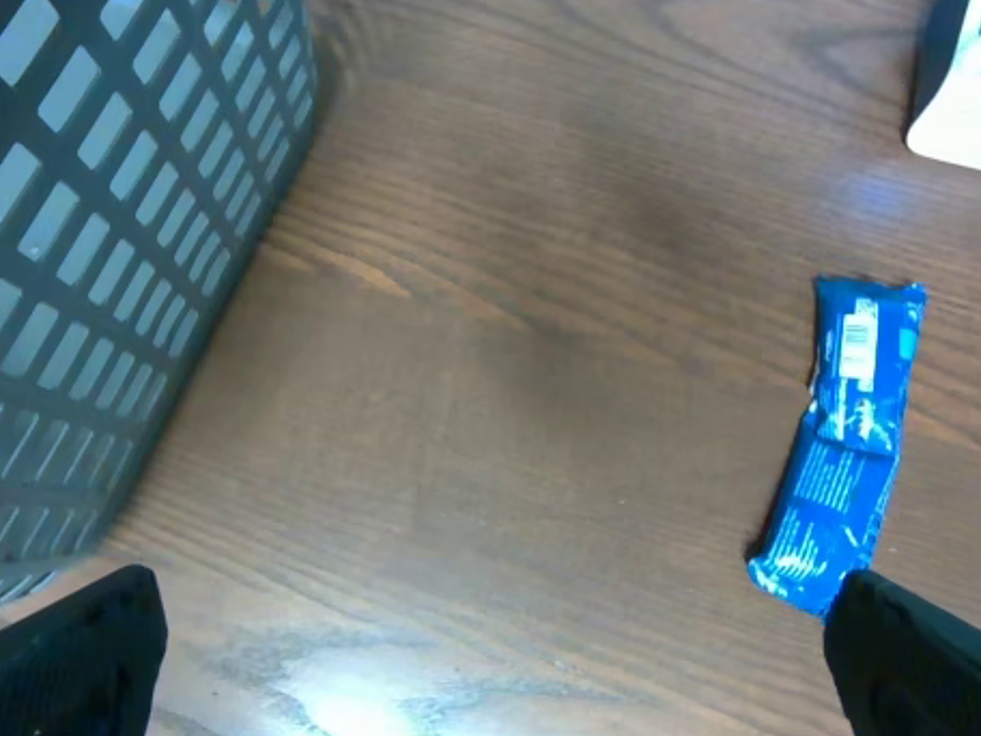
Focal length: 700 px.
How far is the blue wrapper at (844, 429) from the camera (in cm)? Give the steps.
True span ≈ 19.0 cm
Endpoints: (801, 608), (880, 284)
Apparent span = √((880 - 801)² + (608 - 284)²) = 333 px
Depth = focal length · true span / apparent span = 700 · 19.0 / 333 = 39.9 cm
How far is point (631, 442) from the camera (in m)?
0.400
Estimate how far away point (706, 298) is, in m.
0.423
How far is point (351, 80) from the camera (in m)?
0.461
